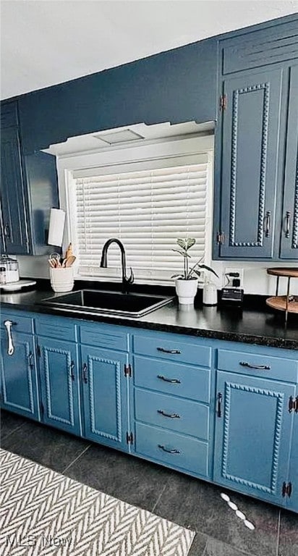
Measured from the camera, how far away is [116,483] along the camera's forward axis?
1.73 m

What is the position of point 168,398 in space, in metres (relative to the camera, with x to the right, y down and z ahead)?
(0.10, 0.64, 1.67)

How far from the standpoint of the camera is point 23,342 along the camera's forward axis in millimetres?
2148

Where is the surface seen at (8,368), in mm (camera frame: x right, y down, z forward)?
(-1018, 651, 2266)

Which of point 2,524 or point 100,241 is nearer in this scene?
point 2,524

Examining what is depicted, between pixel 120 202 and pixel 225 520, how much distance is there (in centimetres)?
210

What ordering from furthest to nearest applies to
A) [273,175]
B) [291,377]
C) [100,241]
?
1. [100,241]
2. [273,175]
3. [291,377]

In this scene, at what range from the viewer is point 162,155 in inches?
87.4

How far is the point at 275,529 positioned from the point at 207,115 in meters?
2.08

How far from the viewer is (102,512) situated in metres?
1.54

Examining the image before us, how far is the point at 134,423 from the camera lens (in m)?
1.81

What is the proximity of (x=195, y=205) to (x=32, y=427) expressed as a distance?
1.96 m

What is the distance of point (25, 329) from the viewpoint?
2.12 metres

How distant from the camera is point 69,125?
2.09m

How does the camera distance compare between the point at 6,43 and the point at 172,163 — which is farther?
the point at 172,163

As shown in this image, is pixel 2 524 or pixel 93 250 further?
pixel 93 250

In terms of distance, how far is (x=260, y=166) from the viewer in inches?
63.9

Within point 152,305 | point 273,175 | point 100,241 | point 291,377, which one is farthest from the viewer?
point 100,241

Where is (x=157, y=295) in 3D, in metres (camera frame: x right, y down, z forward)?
(0.06, 0.13, 2.28)

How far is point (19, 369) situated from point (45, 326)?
453mm

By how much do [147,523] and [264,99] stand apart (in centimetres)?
214

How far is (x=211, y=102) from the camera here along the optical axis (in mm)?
1691

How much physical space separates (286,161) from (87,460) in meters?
2.02
